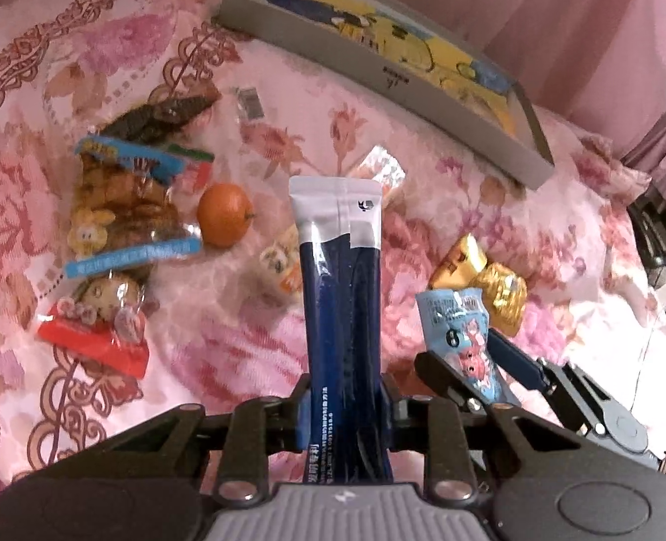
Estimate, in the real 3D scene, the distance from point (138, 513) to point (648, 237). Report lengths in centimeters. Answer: About 90.3 centimeters.
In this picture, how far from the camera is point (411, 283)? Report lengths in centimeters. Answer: About 27.3 centimeters.
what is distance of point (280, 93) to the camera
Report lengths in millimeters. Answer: About 243 millimeters.
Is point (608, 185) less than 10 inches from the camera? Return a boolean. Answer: False
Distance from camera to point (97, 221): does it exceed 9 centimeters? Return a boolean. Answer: True
